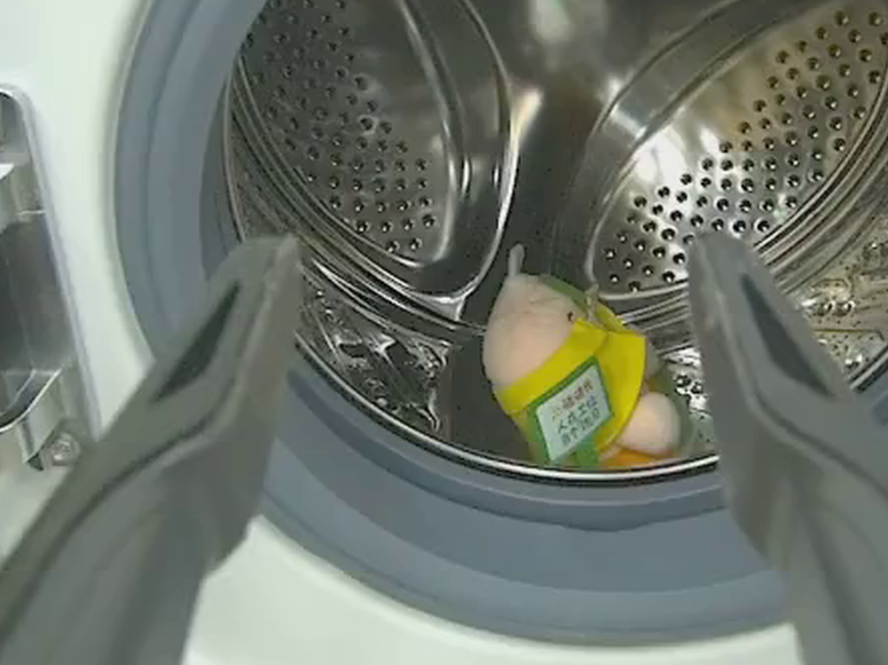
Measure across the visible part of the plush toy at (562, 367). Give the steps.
Physical span ≈ 7.9 cm
Edge pixels: (498, 400), (633, 332)
Apparent span = √((633 − 498)² + (400 − 332)²) = 151 px
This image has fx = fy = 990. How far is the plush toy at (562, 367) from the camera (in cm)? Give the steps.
Depth = focal length × physical span / apparent span = 990 × 7.9 / 151 = 51.8 cm
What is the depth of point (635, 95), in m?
0.717
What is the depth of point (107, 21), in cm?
29.9
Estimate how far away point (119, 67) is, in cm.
30.7
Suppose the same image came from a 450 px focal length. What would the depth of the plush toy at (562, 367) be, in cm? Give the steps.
Depth = focal length × physical span / apparent span = 450 × 7.9 / 151 = 23.5 cm
